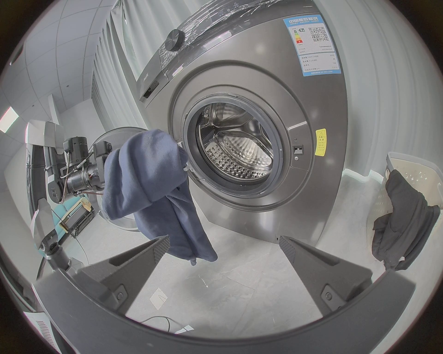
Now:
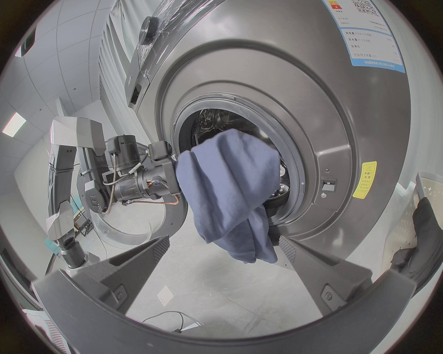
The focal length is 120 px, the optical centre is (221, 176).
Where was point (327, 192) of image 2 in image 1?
[298, 155]
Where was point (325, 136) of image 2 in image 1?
[290, 116]
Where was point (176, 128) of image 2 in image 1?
[188, 117]
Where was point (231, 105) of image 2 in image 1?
[233, 100]
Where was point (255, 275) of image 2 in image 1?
[251, 254]
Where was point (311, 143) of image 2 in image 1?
[283, 122]
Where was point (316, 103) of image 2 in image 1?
[284, 98]
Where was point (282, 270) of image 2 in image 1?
[275, 248]
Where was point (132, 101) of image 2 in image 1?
[145, 96]
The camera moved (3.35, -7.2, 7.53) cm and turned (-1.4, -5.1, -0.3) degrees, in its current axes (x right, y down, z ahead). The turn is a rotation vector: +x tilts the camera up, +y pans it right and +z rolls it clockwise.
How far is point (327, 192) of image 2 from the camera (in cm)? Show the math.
In image 1: (298, 155)
Lens distortion: too large to triangulate
Estimated depth: about 13.5 cm
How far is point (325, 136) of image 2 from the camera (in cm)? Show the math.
In image 1: (290, 116)
Lens distortion: too large to triangulate
Estimated depth: about 10.3 cm
